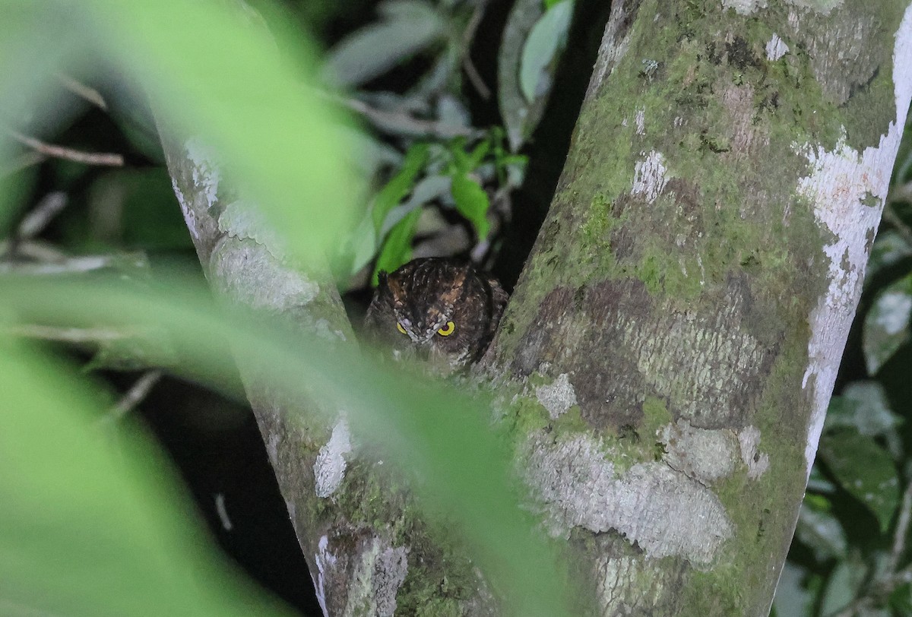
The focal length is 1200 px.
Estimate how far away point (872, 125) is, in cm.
48.5
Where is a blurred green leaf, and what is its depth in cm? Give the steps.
Location: (862, 471)
Endpoints: (833, 431), (894, 512)
Size in pixels = sqrt((894 - 833)^2 + (512 - 431)^2) = 101 px
Actual size ≈ 6.0 cm
Depth = focal length * actual size / size in pixels = 1200 * 6.0 / 101 = 71.3 cm
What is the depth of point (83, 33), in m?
0.31
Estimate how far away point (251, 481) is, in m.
0.79
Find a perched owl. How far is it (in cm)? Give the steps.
Location: (436, 311)
Endpoints: (368, 310), (500, 314)
Size in pixels = sqrt((500 - 368)^2 + (314 - 310)^2) = 132 px
Actual size ≈ 8.4 cm
Depth = focal length * actual size / size in pixels = 1200 * 8.4 / 132 = 76.4 cm
